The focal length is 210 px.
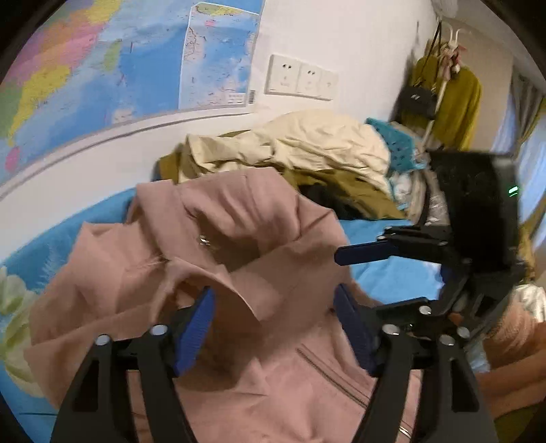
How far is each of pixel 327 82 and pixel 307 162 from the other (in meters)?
0.33

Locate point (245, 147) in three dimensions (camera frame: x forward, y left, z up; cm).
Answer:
(30.0, 4.5, 13.1)

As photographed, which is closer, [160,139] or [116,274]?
[116,274]

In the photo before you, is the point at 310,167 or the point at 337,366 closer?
the point at 337,366

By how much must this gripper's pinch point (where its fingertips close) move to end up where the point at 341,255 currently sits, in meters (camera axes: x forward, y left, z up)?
(0.056, -0.062, 0.013)

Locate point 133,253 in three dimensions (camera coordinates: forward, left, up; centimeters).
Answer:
(22.3, 18.2, -2.7)

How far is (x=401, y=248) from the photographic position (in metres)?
0.15

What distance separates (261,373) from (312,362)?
56 mm

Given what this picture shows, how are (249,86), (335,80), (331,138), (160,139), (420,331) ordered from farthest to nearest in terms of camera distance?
(335,80), (331,138), (249,86), (160,139), (420,331)

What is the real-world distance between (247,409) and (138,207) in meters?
0.28

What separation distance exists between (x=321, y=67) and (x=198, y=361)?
63.6 cm

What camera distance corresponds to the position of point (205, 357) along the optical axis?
0.17 m

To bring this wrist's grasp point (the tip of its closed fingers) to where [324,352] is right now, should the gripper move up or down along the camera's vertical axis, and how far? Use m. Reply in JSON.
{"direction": "down", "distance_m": 0.097}

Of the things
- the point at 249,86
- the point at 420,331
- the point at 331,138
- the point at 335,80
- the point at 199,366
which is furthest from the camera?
the point at 335,80

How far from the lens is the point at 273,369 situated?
177mm

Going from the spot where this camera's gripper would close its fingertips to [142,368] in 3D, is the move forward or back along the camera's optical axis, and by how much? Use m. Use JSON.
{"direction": "back", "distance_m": 0.081}

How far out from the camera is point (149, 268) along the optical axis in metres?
0.22

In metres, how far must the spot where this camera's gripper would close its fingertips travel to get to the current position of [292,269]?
0.09

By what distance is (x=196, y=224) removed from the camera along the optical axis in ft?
0.75

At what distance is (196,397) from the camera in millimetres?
139

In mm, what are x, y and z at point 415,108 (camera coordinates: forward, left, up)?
(745, -715, 633)

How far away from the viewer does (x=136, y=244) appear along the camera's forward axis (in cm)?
23.2

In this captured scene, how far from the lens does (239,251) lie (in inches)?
9.75

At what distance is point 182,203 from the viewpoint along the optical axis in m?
0.22

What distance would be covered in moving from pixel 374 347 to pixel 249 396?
0.15 metres

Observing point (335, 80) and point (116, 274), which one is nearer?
point (116, 274)

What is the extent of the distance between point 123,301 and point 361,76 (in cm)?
85.2
